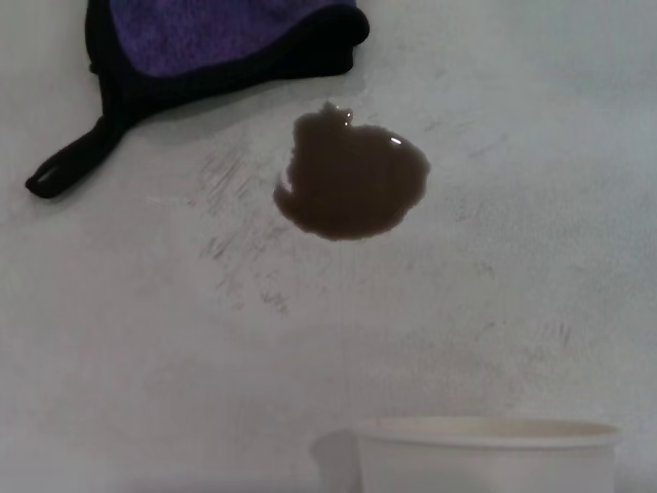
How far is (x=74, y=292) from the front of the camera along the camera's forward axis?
263 mm

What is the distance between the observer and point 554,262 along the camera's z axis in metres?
0.249

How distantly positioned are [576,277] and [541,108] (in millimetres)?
75

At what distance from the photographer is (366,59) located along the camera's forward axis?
0.926 ft

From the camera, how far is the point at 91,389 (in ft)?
0.819

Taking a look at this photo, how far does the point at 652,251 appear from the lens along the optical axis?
24.7 cm

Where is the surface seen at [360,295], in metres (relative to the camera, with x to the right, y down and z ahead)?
(0.016, 0.019, 0.251)

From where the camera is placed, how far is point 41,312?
0.859 ft

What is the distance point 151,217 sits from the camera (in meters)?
0.270

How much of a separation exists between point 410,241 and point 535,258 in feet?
0.162

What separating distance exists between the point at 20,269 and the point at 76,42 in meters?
0.113

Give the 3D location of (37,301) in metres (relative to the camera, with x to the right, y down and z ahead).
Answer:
(-0.119, 0.022, 0.264)

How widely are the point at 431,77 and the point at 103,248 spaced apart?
0.527ft

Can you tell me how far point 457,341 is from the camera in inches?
9.56

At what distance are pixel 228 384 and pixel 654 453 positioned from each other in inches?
6.20

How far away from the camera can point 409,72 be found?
0.916 ft

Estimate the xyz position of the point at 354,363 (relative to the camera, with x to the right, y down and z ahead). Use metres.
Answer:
(0.013, 0.044, 0.243)

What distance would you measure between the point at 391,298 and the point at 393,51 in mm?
114
